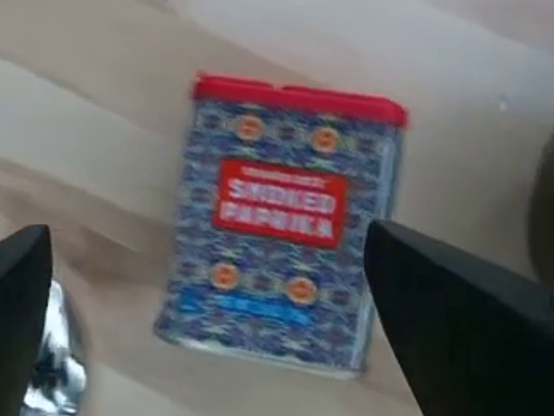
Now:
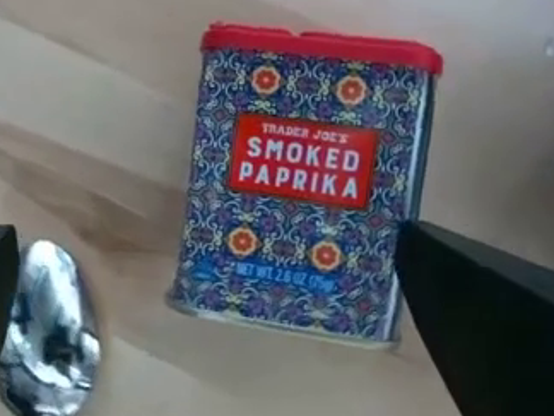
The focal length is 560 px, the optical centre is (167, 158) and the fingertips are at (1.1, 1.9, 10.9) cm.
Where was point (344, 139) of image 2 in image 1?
[319, 184]
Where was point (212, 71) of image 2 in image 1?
[201, 118]
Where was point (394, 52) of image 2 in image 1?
[364, 107]
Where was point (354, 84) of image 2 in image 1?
[328, 134]
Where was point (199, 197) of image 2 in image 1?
[186, 234]
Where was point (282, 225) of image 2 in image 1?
[262, 261]
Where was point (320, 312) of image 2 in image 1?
[295, 343]
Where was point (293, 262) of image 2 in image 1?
[270, 296]
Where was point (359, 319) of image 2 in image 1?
[331, 350]
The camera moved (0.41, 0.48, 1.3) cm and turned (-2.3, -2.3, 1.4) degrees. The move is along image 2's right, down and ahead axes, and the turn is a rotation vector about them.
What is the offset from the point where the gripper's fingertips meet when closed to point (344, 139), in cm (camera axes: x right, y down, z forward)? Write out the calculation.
Match in image 1: (319, 184)
Lens distortion: small
Corrected for the turn = (319, 184) rotated by (2.3, 2.3, -1.4) degrees = (344, 158)
Parallax in y = 158 - 139 = 19 px
Pixels from centre = 158 - 158 = 0 px
Depth = (focal length * move down - pixels from centre * move ahead) / parallax = (560 * 0.48 - 0 * 1.3) / 19 = (268.8 - 0) / 19 = 268.8 / 19 = 14.1 cm
Right of the camera = (x - centre x) * depth / focal length = (344 - 167) * 14.1 / 560 = 4.5 cm
Down from the camera = (y - centre y) * depth / focal length = (139 - 158) * 14.1 / 560 = -0.5 cm
From the fingertips = (right, down, depth) - fingertips = (4.5, -0.5, 14.1) - (1.1, 1.9, 10.9) = (3.4, -2.4, 3.2) cm
Between the fingers? no
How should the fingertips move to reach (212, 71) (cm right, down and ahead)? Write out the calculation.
Match in image 1: (201, 118)
Lens distortion: small
Corrected for the turn = (201, 118) rotated by (2.3, 2.3, -1.4) degrees = (223, 94)
Parallax in y = 94 - 71 = 23 px
Pixels from centre = 94 - 158 = -64 px
Depth = (focal length * move down - pixels from centre * move ahead) / parallax = (560 * 0.48 - (-64) * 1.3) / 23 = (268.8 - (-83.2)) / 23 = 352 / 23 = 15.3 cm
Right of the camera = (x - centre x) * depth / focal length = (212 - 167) * 15.3 / 560 = 1.2 cm
Down from the camera = (y - centre y) * depth / focal length = (71 - 158) * 15.3 / 560 = -2.4 cm
From the fingertips = (right, down, depth) - fingertips = (1.2, -2.4, 15.3) - (1.1, 1.9, 10.9) = (0.1, -4.3, 4.4) cm
Between the fingers? no
